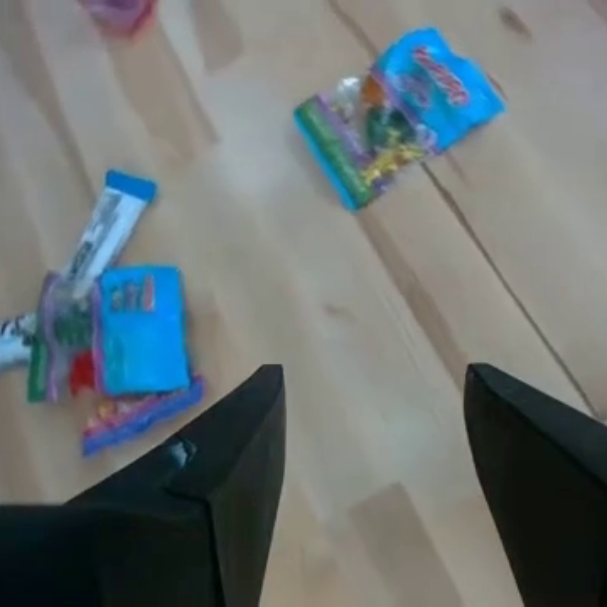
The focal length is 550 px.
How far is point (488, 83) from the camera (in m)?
0.286
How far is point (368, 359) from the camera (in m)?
0.267
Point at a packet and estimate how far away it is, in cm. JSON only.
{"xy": [398, 112], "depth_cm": 28.9}
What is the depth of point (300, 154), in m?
0.308
